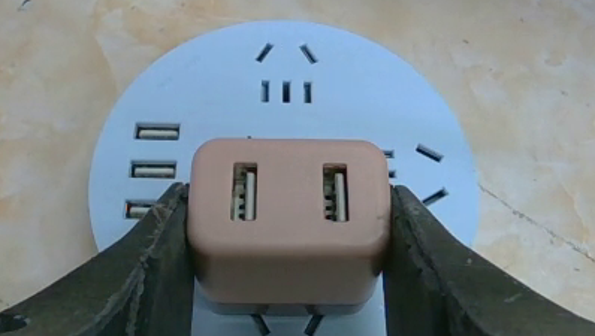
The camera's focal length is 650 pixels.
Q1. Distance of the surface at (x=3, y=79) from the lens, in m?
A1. Approx. 0.221 meters

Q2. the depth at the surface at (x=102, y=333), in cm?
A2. Approx. 7.1 centimeters

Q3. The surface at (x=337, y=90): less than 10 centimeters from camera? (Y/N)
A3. N

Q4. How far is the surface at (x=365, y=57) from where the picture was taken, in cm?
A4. Approx. 19.9 centimeters

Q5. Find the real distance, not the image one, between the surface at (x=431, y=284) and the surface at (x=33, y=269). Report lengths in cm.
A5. Approx. 13.8 centimeters

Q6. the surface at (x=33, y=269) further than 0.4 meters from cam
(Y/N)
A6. N

